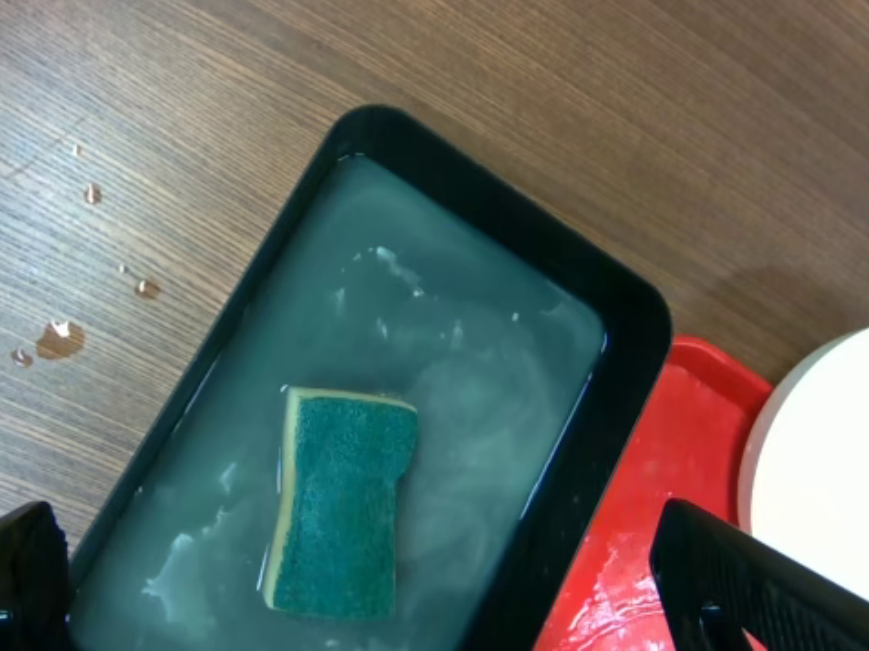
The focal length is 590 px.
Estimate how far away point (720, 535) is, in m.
0.079
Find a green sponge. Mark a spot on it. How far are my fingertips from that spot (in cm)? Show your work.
Where the fingertips would meet: pixel (353, 533), depth ≈ 9.5 cm
Green sponge: pixel (348, 434), depth ≈ 24.9 cm
Forward = object depth - fingertip depth = 24.9 - 9.5 = 15.4 cm
Right of the fingertips ≈ -0.3 cm
Down from the fingertips ≈ 1.3 cm
Total distance = sqrt(forward^2 + right^2 + down^2) = sqrt(15.4^2 + (-0.3)^2 + 1.3^2) = 15.5 cm
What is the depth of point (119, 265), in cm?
26.1
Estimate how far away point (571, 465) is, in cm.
28.9
